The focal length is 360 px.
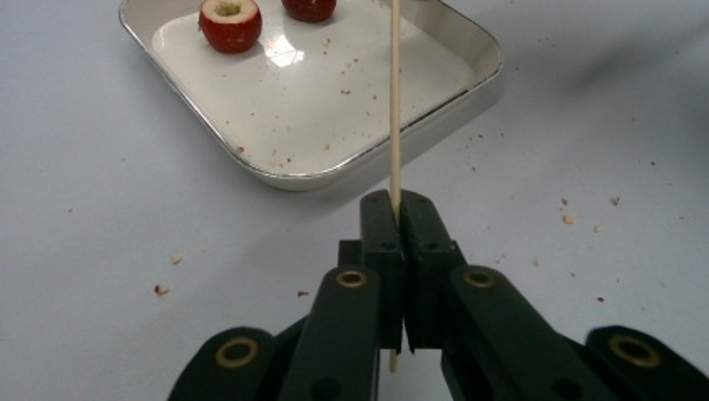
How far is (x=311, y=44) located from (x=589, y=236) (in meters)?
0.16

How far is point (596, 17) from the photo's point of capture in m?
0.26

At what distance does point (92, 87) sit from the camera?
16.6cm

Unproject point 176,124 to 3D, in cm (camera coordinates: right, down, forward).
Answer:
(-7.9, -3.4, 16.0)

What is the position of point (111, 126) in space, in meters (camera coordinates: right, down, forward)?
(-0.105, -0.032, 0.156)

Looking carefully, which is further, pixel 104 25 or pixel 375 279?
pixel 104 25

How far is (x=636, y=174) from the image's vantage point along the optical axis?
0.17 meters

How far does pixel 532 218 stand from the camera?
0.501ft

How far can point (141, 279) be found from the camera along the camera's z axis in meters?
0.12

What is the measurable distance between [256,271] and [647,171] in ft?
0.62

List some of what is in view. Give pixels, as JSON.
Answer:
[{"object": "thin wooden skewer", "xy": [397, 101]}]

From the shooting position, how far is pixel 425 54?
203 millimetres

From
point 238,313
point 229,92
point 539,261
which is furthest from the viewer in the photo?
point 229,92

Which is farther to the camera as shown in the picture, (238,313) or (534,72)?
(534,72)

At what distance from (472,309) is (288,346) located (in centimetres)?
3.2

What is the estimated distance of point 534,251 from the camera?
14.4 centimetres

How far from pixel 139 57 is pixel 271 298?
14.4 cm

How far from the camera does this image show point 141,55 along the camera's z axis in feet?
0.59
